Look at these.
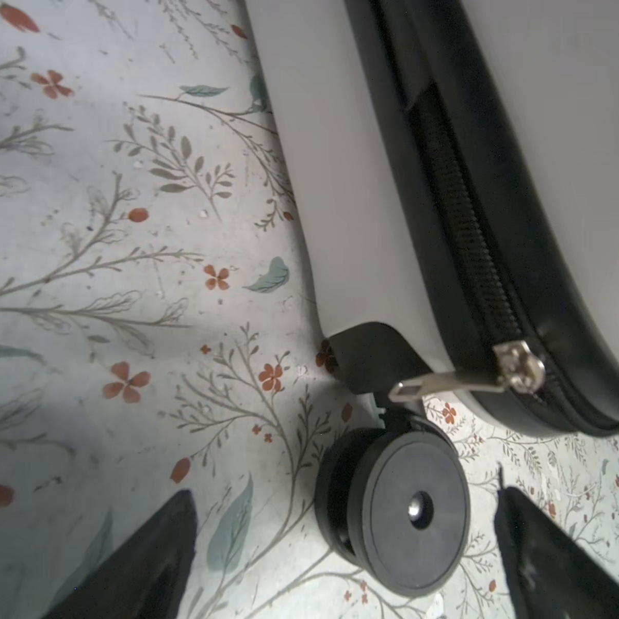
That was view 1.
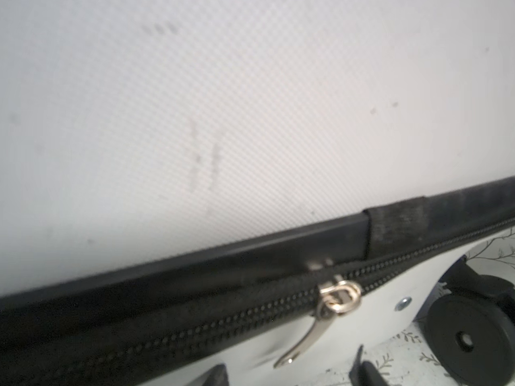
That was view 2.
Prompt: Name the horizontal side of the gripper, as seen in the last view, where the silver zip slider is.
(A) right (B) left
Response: A

